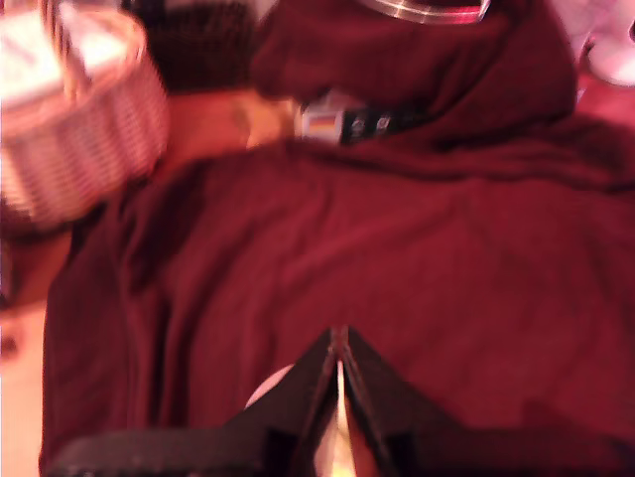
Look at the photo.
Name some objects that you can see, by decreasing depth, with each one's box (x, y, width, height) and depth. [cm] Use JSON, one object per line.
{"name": "wicker basket", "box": [124, 0, 131, 92], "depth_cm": 50.4}
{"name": "dark red cloth", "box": [43, 0, 592, 467], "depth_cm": 39.0}
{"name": "wicker basket", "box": [1, 0, 168, 236], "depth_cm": 33.5}

